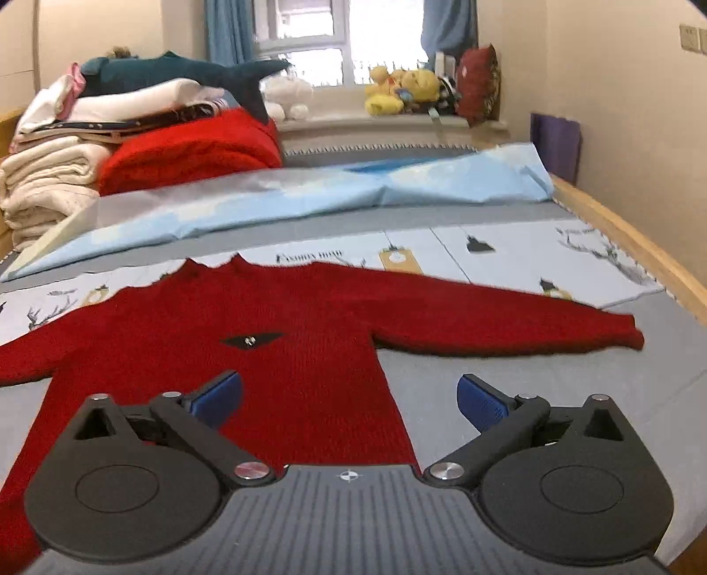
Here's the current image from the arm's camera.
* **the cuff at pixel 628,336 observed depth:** 34.2 cm
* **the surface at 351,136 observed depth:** 126.2 cm
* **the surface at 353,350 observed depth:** 36.6 cm
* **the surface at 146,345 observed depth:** 39.2 cm
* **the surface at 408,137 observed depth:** 128.0 cm
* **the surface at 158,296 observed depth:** 48.7 cm
